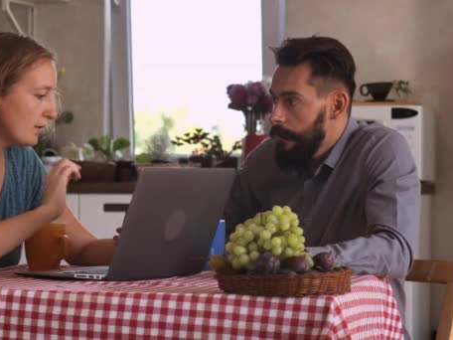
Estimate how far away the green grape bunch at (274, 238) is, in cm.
147.4
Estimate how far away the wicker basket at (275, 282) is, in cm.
142.7
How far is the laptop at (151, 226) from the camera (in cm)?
175.8
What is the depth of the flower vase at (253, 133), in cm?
405.9
